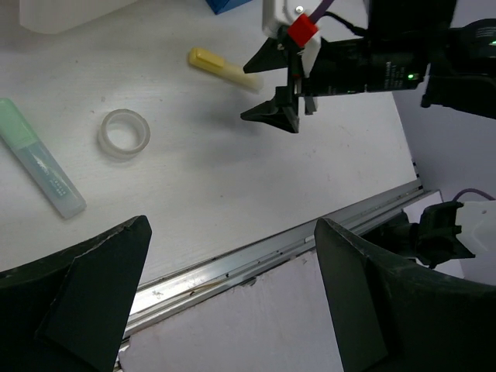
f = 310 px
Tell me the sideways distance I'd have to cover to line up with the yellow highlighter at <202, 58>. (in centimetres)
For the yellow highlighter at <202, 58>: 5 centimetres left.
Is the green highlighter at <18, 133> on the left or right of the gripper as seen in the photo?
Left, I think.
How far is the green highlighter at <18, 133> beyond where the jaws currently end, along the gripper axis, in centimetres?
It's 12 centimetres.
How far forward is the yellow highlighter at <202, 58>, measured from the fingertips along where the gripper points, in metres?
That'd be 0.30 metres.
